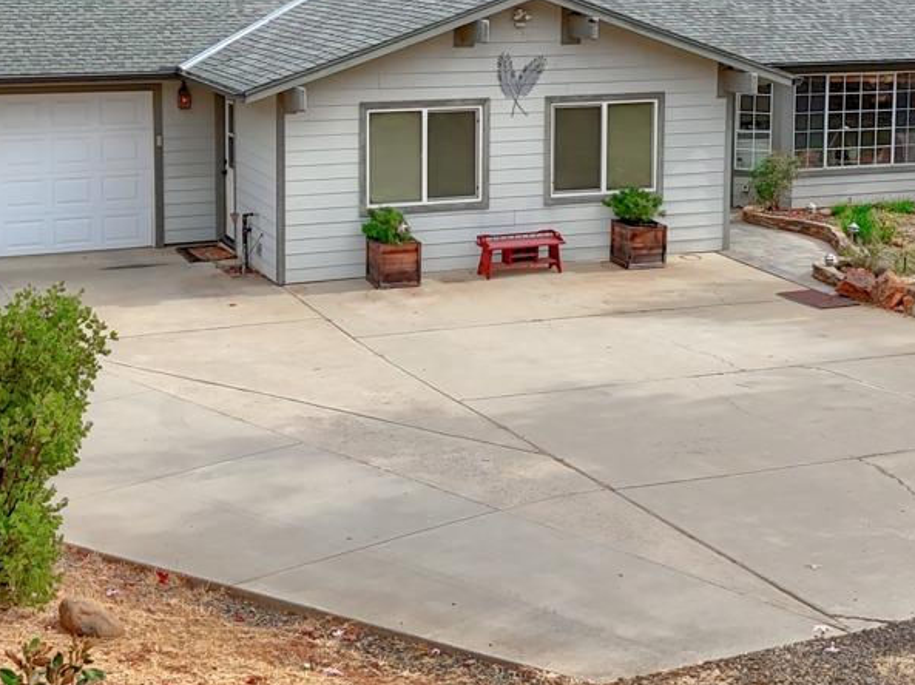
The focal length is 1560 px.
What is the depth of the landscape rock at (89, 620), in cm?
703.1
